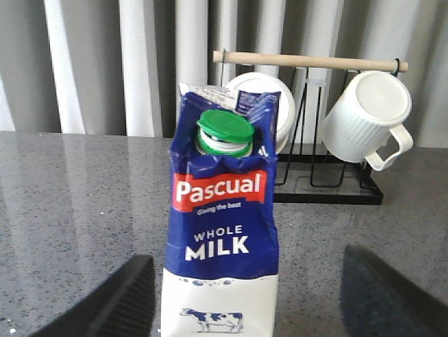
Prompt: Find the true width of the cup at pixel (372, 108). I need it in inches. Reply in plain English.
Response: The estimated width of the cup at pixel (372, 108) is 3.9 in.

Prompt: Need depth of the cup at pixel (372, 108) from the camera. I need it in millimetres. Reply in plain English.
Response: The cup at pixel (372, 108) sits 440 mm from the camera.

